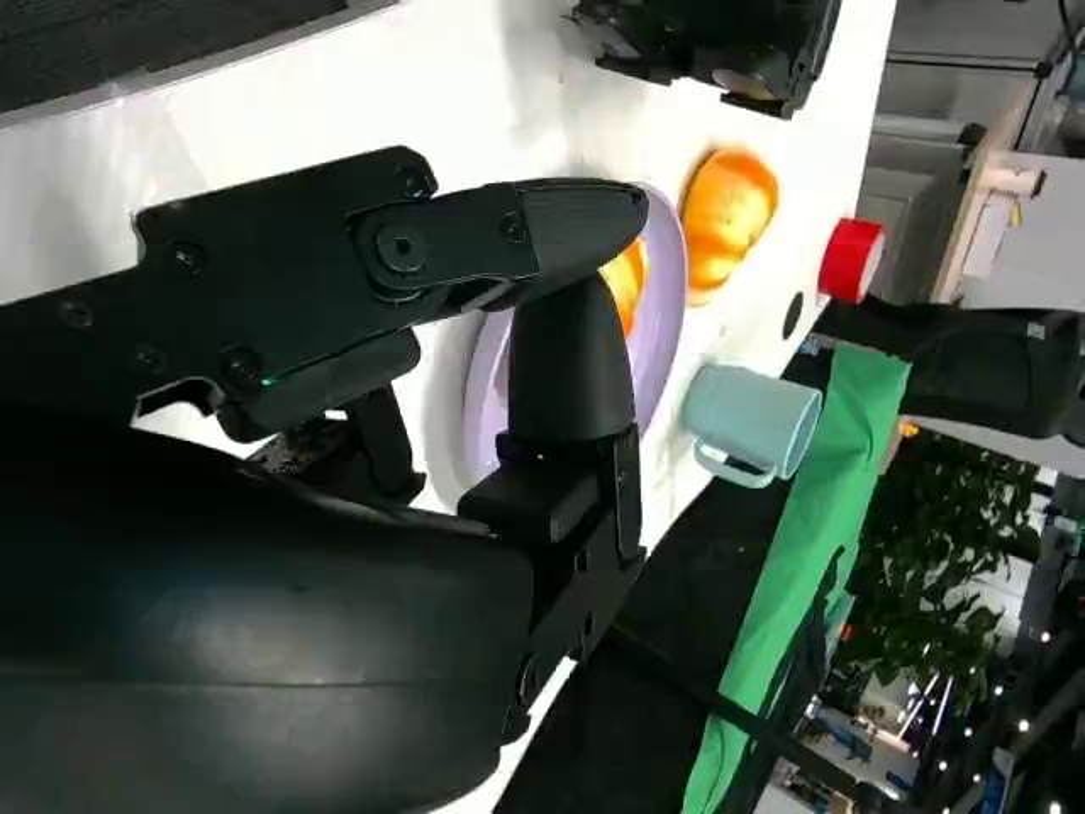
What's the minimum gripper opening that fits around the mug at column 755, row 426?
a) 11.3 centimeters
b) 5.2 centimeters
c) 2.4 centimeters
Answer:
a
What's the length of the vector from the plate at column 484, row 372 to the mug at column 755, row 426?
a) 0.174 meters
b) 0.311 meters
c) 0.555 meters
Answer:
b
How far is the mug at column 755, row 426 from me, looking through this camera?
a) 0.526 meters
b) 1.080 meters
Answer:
a
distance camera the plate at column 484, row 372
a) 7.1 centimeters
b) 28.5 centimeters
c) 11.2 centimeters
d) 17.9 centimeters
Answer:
b
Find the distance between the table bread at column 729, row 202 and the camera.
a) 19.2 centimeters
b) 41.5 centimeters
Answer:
b
